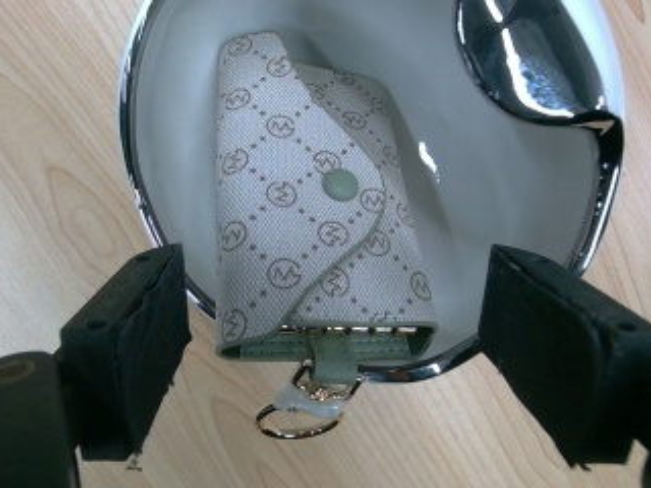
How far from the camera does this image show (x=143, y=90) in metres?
0.111

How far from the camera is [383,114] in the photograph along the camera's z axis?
0.160 m

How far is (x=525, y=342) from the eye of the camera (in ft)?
0.274

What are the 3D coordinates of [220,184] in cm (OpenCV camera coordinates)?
(-3.0, -1.7, 12.5)

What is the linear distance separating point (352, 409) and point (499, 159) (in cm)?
13.7

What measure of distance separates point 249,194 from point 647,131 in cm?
22.4

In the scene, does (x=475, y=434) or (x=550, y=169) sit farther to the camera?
(x=475, y=434)

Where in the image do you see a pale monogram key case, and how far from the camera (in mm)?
(314, 222), 120 mm

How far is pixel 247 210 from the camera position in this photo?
11.8 cm

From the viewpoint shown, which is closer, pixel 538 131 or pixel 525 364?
pixel 525 364

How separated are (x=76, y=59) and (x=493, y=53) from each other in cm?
16.6

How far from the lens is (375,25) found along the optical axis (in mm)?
153

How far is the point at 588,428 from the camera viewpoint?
70 millimetres

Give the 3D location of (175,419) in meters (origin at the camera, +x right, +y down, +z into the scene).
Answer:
(-0.069, 0.082, 0.200)

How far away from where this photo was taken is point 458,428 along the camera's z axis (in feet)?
0.758

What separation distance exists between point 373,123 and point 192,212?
0.068 metres

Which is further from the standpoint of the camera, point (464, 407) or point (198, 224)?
point (464, 407)

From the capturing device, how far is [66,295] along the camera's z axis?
18.5 centimetres
